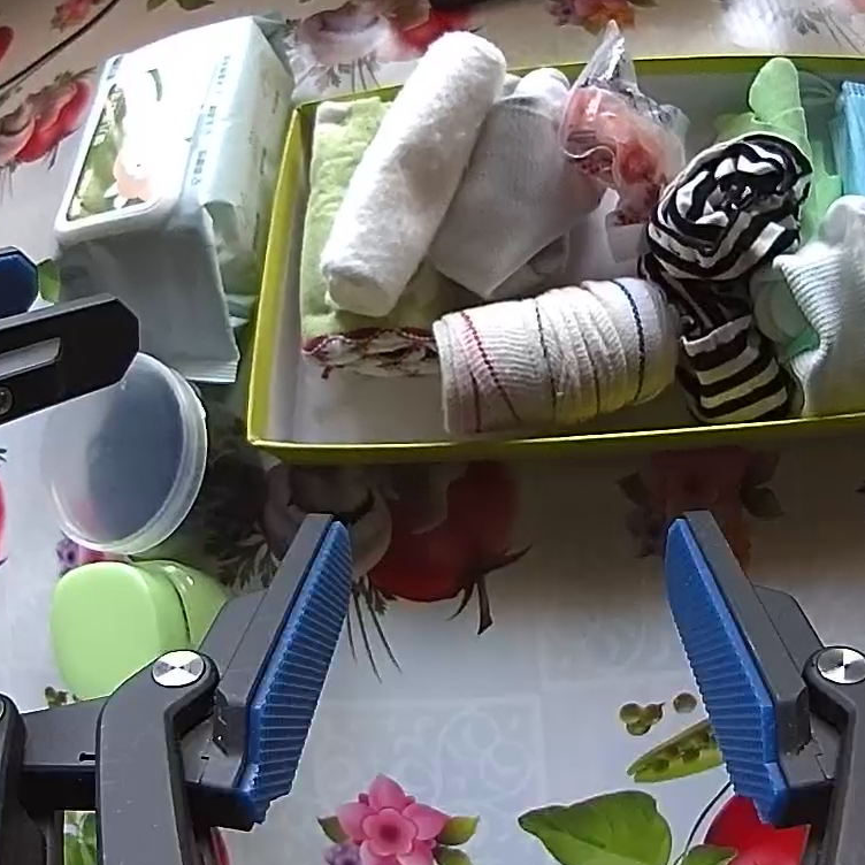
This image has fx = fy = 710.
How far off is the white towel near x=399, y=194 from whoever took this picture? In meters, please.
0.219 meters.
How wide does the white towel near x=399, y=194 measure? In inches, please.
1.3 inches.
